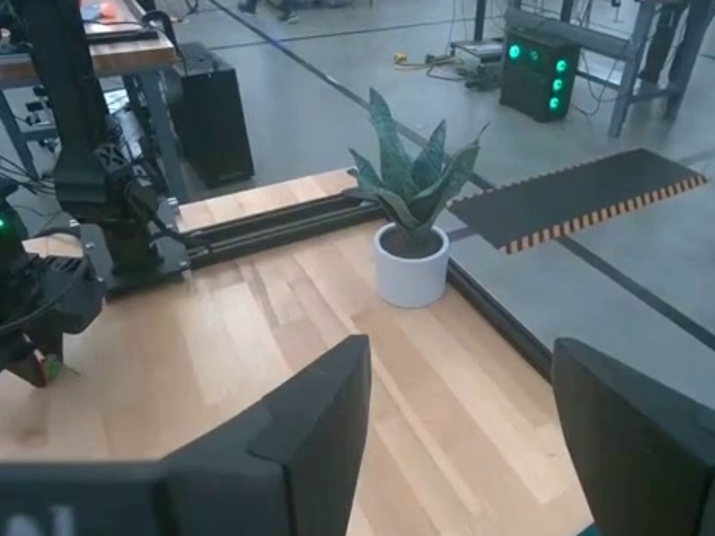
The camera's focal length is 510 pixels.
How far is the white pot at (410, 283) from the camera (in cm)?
64.6
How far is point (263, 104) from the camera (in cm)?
379.1
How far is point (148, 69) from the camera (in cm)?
175.6
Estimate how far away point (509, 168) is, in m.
3.026
